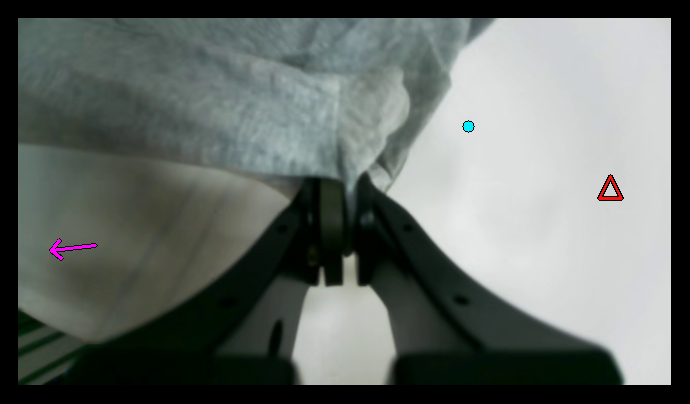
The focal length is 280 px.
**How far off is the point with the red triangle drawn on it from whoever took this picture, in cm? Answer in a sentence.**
It's about 18.3 centimeters away.

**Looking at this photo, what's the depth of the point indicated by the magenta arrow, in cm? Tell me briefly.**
About 15.5 centimeters from the camera.

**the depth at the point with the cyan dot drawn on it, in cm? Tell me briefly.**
Approximately 17.7 centimeters.

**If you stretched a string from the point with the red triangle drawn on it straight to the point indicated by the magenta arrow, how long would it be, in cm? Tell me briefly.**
Estimated: 34.6 centimeters.

